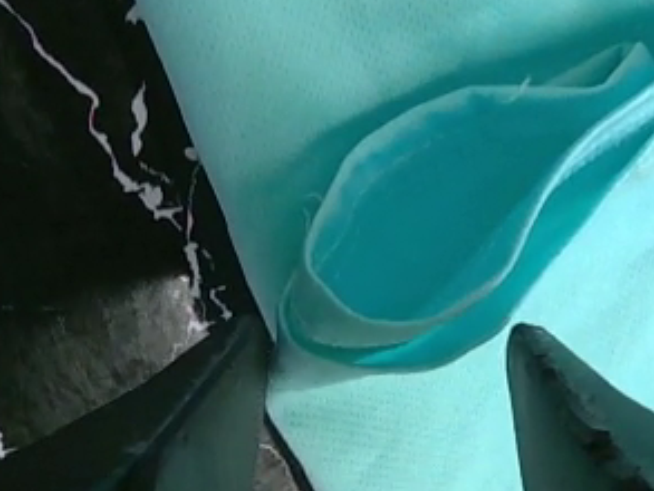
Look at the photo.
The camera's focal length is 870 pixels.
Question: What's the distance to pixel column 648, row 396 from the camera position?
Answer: 218 millimeters

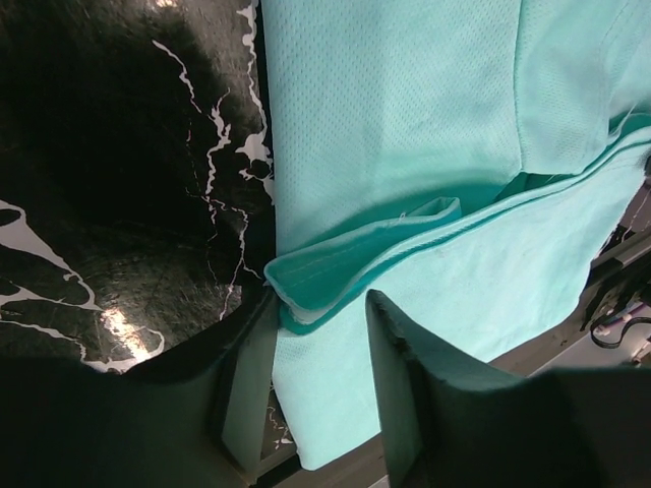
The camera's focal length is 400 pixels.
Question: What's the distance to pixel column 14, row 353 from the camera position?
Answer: 117 millimeters

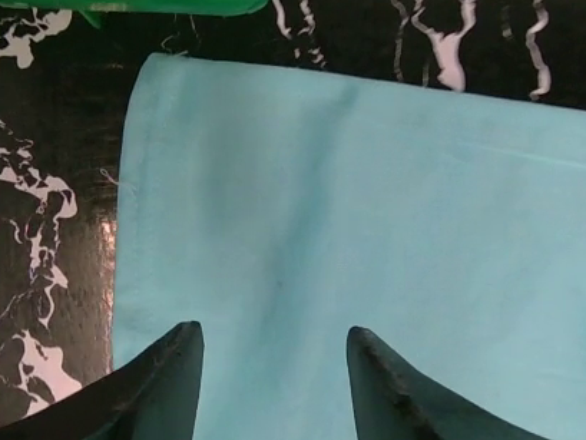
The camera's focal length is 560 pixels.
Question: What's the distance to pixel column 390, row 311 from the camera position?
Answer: 235 millimeters

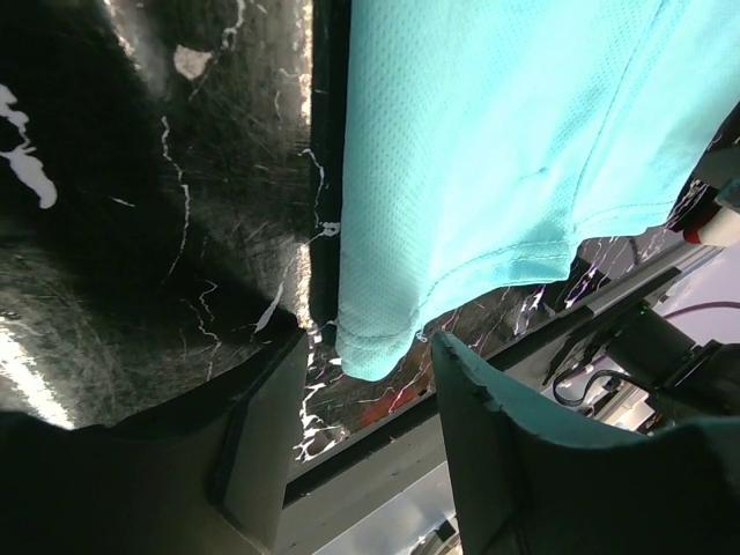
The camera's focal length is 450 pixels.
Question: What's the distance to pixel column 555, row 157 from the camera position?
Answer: 160 millimeters

